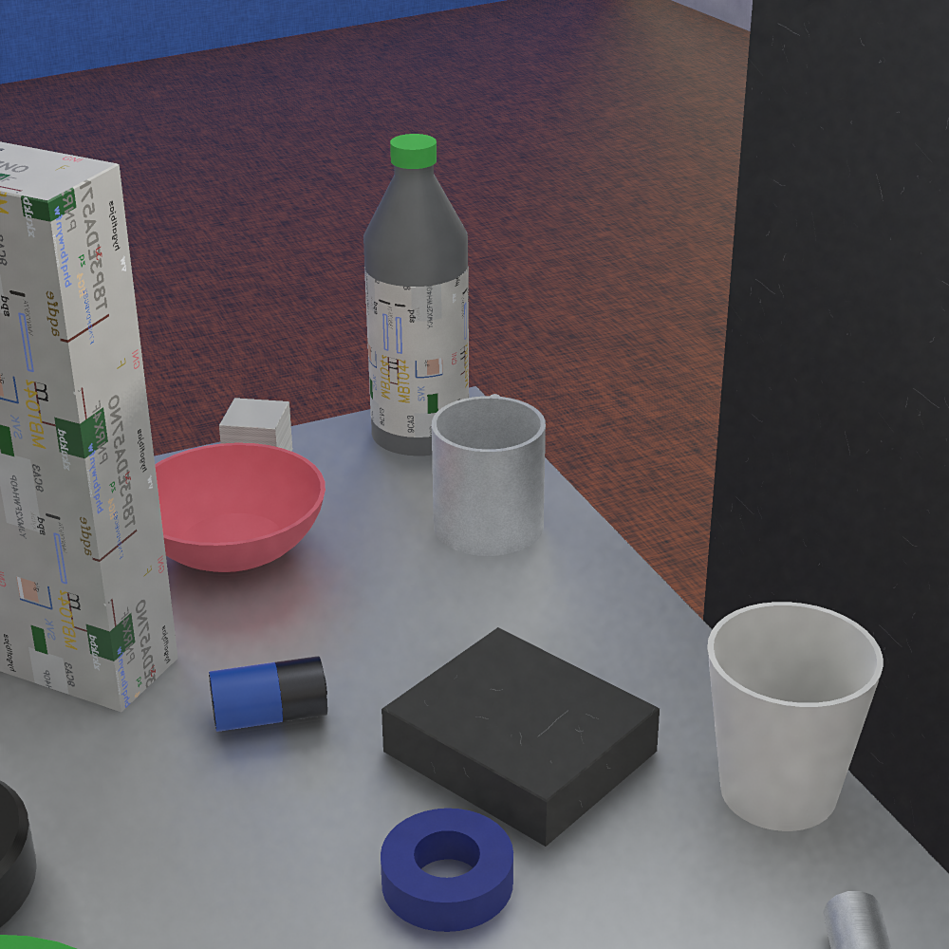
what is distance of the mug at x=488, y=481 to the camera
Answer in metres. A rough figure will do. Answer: 1.04 m
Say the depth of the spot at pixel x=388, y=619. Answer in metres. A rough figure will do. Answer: 1.01 m
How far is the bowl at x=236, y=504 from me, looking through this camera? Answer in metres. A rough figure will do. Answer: 1.11 m
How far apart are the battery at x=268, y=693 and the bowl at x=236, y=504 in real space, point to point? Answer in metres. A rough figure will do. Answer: 0.23 m
